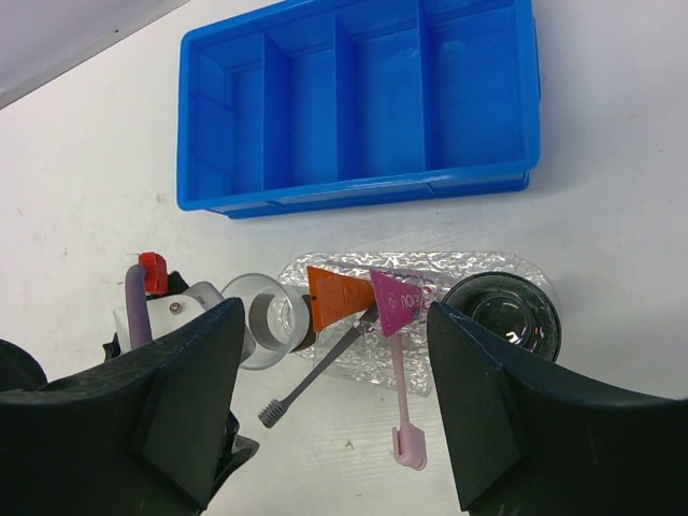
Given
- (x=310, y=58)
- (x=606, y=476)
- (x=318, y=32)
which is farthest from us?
(x=310, y=58)

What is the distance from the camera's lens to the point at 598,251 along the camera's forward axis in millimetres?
367

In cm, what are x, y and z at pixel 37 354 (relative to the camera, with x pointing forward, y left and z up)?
(62.9, 45.8, -14.7)

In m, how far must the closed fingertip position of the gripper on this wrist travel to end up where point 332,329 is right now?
0.276

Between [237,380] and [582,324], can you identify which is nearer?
[582,324]

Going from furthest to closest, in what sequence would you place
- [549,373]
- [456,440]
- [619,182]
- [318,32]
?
[318,32] > [619,182] > [456,440] > [549,373]

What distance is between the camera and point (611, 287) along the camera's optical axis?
14.24 inches

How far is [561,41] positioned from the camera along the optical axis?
15.45 inches

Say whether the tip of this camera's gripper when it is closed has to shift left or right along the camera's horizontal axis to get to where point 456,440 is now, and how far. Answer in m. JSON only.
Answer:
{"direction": "right", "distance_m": 0.034}

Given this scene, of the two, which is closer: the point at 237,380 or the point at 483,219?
the point at 483,219

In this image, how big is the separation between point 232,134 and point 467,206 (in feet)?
0.955

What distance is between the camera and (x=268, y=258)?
0.492 m

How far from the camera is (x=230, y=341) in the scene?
132mm

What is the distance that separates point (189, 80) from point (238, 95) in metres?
0.077

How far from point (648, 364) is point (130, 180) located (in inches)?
24.83

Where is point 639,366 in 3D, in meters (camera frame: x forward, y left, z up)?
(0.349, -0.248, -0.091)

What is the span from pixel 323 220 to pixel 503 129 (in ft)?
0.672

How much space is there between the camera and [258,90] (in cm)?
51.1

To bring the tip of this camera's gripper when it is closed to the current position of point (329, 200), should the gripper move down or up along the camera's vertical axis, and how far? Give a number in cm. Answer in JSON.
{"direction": "up", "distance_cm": 7.6}

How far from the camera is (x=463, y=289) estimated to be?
1.016 feet

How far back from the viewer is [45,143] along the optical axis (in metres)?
0.663

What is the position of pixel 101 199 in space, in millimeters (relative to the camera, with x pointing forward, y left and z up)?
(605, 346, 82)

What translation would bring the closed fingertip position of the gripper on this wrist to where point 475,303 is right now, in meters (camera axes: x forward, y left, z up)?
(0.199, -0.113, -0.020)

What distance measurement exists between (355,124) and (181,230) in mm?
264

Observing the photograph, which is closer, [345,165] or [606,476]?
[606,476]

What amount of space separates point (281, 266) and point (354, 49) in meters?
0.250

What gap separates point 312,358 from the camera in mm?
460
